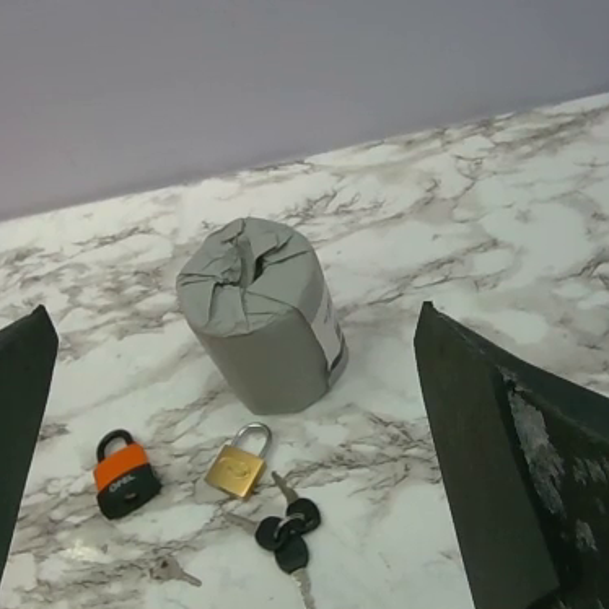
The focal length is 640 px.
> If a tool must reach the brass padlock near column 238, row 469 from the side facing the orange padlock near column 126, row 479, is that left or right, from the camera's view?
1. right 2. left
2. left
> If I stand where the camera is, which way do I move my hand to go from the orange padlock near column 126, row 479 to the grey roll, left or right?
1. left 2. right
2. right
